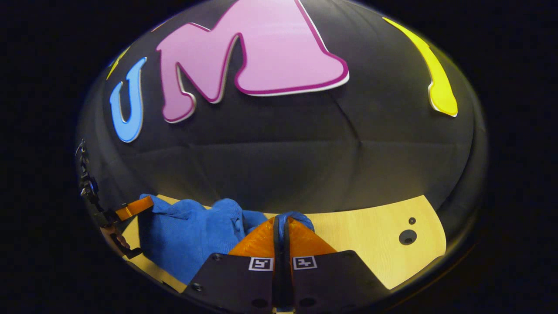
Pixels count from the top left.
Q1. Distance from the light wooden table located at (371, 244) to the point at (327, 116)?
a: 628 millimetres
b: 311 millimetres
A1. b

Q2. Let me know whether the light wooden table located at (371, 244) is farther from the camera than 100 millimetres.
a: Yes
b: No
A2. a

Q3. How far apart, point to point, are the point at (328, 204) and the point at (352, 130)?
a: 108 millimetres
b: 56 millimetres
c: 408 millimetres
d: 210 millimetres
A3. d

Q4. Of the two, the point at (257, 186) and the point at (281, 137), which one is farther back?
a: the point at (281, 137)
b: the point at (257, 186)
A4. b

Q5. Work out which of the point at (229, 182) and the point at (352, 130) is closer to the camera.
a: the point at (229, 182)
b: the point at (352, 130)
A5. b

